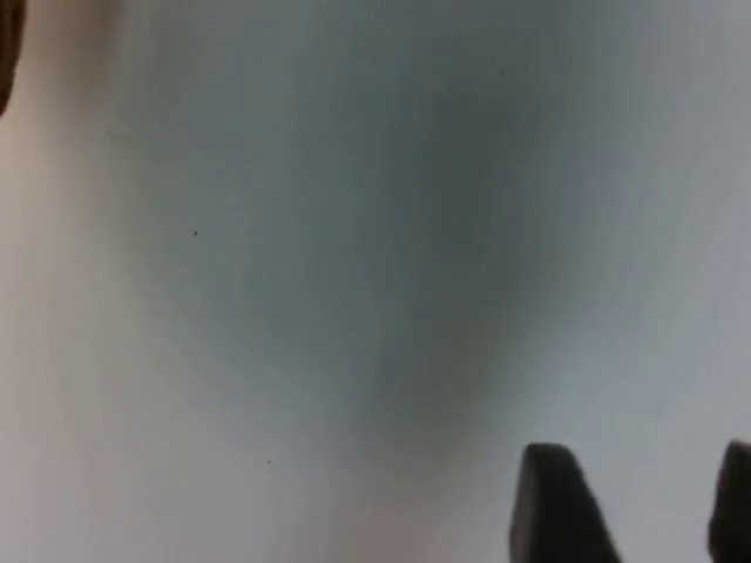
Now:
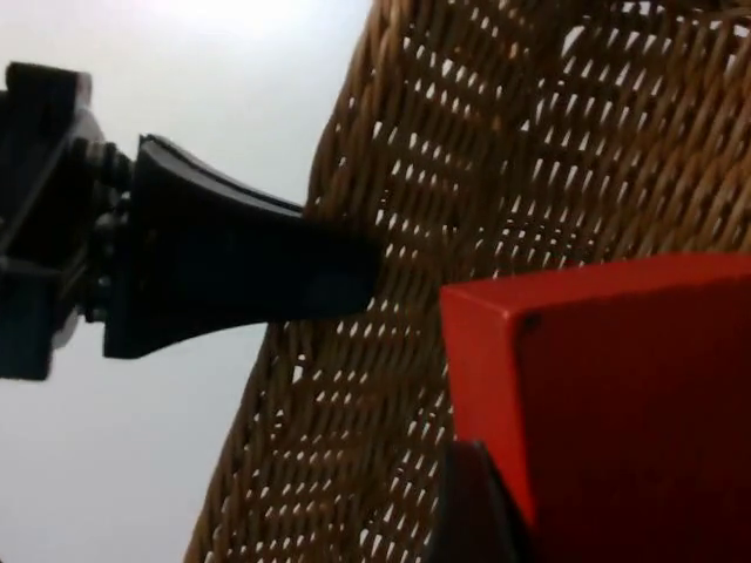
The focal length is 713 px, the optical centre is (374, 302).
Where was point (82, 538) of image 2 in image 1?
out of view
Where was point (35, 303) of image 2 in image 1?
moved
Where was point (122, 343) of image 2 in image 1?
moved
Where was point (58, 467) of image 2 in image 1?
out of view
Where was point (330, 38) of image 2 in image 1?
out of view
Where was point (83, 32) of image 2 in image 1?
out of view
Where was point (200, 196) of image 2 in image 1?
out of view
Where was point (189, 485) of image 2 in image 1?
out of view
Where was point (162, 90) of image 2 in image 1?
out of view
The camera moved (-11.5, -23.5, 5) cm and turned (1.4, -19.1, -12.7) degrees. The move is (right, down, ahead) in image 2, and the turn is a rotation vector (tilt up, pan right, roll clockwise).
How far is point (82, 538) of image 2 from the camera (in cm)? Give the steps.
Same point in image 1: out of view, so can't triangulate
Depth by eye ≈ 47.3 cm
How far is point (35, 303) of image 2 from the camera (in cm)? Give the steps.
Same point in image 1: it moved, so can't triangulate
Depth by eye ≈ 14.4 cm
